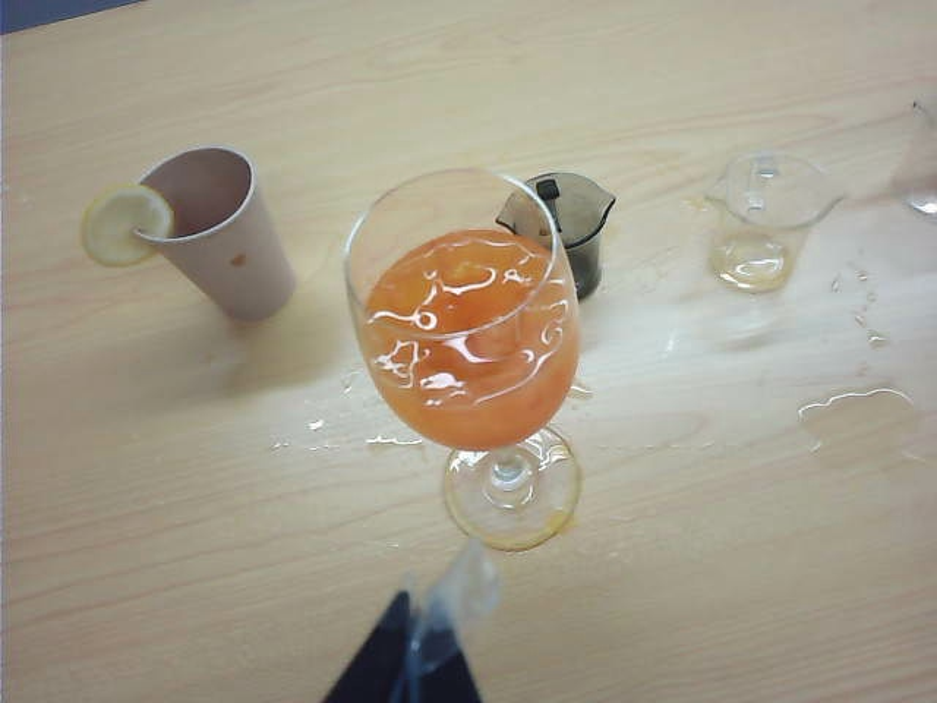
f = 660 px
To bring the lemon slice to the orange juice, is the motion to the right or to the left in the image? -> Right.
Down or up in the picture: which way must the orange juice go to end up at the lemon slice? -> Up.
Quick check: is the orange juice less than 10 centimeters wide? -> Yes.
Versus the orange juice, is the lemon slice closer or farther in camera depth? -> Farther.
